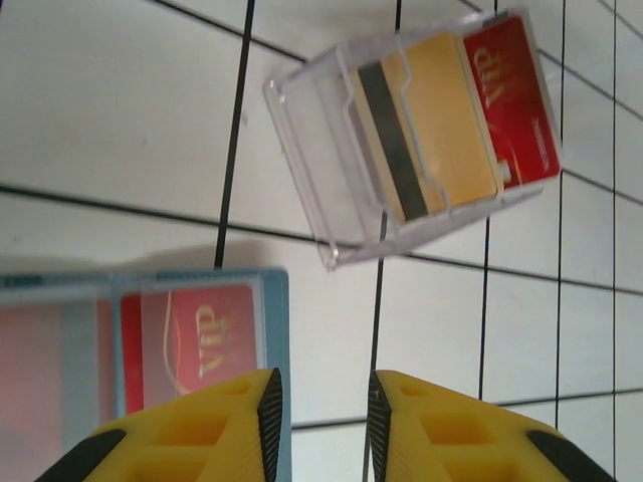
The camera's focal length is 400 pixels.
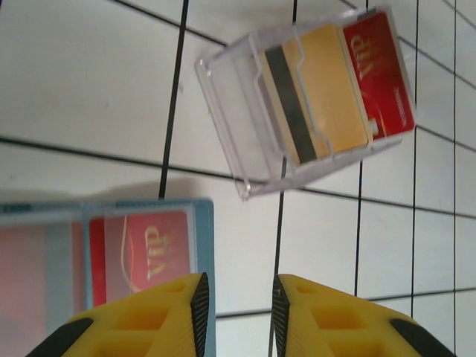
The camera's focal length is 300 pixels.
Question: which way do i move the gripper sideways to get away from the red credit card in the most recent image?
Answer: Left.

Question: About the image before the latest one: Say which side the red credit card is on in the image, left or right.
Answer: Right.

